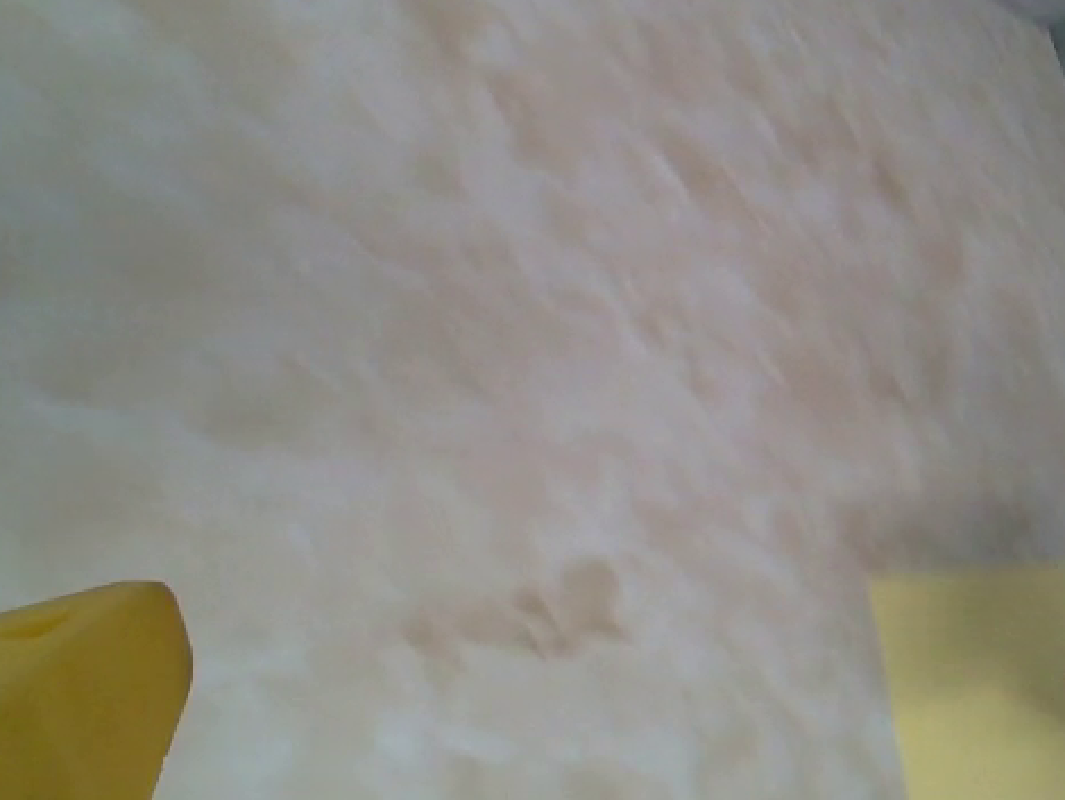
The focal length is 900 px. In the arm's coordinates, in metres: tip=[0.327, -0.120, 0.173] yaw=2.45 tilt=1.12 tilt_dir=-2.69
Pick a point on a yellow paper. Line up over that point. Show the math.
Yellow paper: at (977, 647)
Spot straight below the gripper: (175, 715)
Offset right in the picture ≈ 0.337 m
Offset up in the picture ≈ 0.046 m
Picture right, in the arm's axes = (cos(yaw), sin(yaw)) = (cos(2.45), sin(2.45)) = (-0.770, 0.638)
Picture up, in the arm's axes = (-sin(yaw), cos(yaw)) = (-0.638, -0.770)
Move = offset right · picture right + offset up · picture up = 0.337 · (-0.770, 0.638) + 0.046 · (-0.638, -0.770) = (-0.289, 0.180) m
Target = tip + move = (0.327, -0.120) + (-0.289, 0.180) = (0.038, 0.060) m
Length of the move = √((-0.289)² + 0.180²) = 0.340 m
Lined up before the move (within 0.02 m)? 0.340 ≥ 0.02, so no
